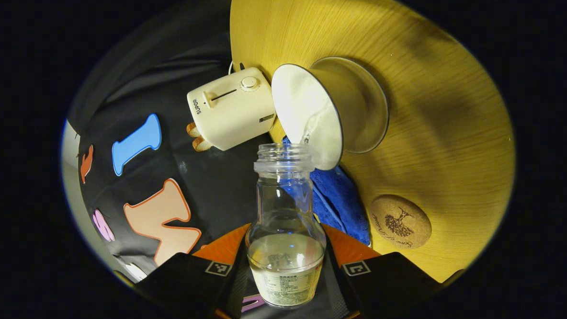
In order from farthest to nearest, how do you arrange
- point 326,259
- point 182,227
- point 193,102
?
point 182,227, point 193,102, point 326,259

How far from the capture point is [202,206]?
1.316 feet

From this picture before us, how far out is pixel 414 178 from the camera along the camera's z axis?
0.096 m

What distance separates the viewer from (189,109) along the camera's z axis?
0.434 m

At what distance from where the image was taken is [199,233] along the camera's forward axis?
1.223 ft

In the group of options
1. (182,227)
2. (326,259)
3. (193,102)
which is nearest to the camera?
(326,259)

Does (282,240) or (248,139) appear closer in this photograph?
(282,240)

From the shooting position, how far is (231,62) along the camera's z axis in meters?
0.458

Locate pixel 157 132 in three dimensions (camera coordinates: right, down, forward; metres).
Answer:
(-0.437, -0.107, 0.387)

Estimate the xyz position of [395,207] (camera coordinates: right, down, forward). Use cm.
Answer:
(12.2, 5.8, 12.7)

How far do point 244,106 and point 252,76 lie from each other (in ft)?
0.251

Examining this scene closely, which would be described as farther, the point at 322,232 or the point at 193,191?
the point at 193,191

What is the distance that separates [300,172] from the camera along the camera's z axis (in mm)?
90

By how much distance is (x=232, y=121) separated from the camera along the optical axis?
280 mm

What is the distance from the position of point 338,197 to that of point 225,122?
0.828 ft

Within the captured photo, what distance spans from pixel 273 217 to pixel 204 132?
248mm

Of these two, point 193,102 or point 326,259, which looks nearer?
point 326,259

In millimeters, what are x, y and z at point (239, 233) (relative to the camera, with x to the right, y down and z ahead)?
(-37, 69, 108)

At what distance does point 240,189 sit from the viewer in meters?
0.444

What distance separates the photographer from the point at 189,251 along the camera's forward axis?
33.7 cm

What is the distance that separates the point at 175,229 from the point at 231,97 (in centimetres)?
46.8

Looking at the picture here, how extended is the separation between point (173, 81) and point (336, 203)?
2.194ft

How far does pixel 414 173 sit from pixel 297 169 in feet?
0.338
